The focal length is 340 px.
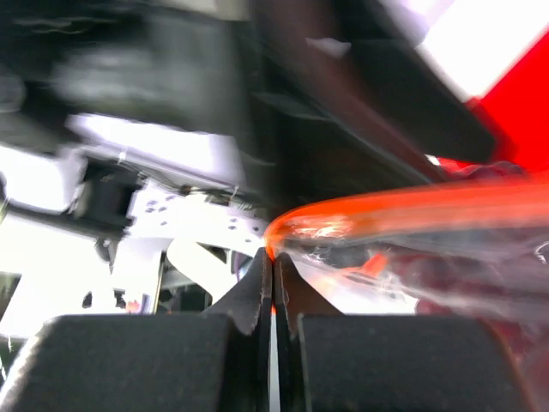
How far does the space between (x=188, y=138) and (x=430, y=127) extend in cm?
62.7

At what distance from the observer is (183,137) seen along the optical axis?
0.707 meters

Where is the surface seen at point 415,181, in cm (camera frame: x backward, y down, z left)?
(-11.2, -0.9, -4.6)

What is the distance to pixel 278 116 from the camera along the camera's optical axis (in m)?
0.098

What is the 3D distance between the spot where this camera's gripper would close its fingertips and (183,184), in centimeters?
66.6

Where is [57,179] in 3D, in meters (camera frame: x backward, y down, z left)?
(-0.306, -0.027, 0.203)

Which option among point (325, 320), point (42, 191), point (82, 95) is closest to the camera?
point (325, 320)

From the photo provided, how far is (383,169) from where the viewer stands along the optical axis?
4.34 inches

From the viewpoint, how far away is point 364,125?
3.98 inches

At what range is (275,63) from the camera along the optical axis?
8.5 centimetres

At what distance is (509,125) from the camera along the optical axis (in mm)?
336

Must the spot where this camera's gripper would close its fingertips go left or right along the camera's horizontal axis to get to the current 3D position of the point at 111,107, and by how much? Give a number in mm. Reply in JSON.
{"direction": "left", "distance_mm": 73}

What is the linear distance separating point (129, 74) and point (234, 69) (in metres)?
0.067

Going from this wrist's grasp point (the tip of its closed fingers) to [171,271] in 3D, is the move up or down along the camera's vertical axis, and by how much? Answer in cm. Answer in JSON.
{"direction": "down", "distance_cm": 41.1}

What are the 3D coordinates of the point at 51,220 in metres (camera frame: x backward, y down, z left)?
(-0.375, 0.012, 0.256)

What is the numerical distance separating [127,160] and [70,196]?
0.365m

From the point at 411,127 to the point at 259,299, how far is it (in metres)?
0.110

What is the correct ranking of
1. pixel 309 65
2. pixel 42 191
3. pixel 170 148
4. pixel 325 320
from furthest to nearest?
pixel 170 148 > pixel 42 191 > pixel 309 65 > pixel 325 320

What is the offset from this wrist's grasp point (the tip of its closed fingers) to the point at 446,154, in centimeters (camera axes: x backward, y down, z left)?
(-0.7, -4.5, -8.1)

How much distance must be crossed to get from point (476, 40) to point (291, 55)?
0.478 metres

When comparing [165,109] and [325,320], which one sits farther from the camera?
[165,109]

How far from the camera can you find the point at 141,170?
2.347ft

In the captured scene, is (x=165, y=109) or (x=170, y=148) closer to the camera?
(x=165, y=109)

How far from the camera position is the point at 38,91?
160 millimetres

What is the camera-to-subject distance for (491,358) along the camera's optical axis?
0.104 feet

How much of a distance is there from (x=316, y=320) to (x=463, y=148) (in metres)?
0.148

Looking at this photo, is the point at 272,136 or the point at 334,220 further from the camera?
the point at 334,220
